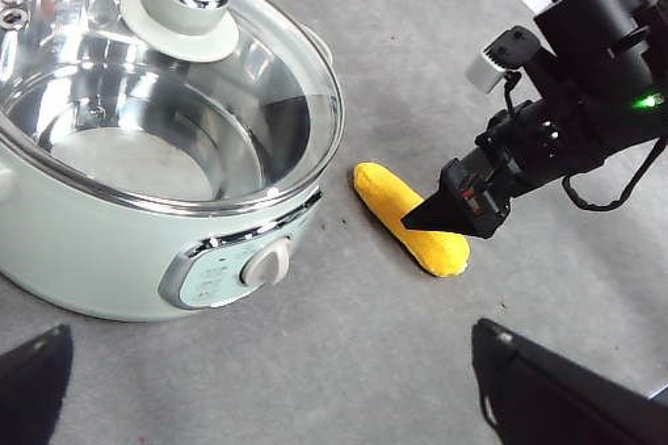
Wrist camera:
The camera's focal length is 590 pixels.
<question>If the corn is struck on the side facing away from the lid, which way does it get knocked from the camera's view, right or left?</question>
<answer>Left.</answer>
<question>If the arm was aimed at the corn but stopped at the lid, on which side of its target did it miss, right or left?</question>
<answer>Left.</answer>
